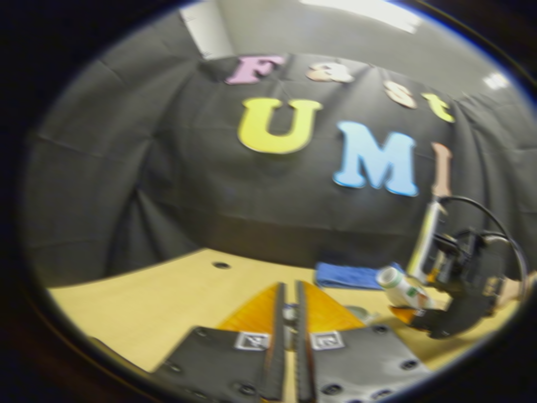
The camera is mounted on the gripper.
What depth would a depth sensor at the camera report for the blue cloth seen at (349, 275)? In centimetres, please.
52.8 centimeters

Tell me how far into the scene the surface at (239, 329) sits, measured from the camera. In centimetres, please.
6.7 centimeters

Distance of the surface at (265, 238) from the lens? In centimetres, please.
69.8 centimeters

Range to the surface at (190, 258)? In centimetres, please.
59.4 centimeters

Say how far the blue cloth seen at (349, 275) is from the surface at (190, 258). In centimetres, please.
58.0 centimeters

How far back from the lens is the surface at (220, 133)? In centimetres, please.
73.7 centimeters

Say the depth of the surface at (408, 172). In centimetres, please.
60.0 centimeters

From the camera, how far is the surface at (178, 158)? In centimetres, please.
72.1 centimeters

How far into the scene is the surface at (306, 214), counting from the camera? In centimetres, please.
66.9 centimeters

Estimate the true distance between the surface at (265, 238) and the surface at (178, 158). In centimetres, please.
56.0 centimeters

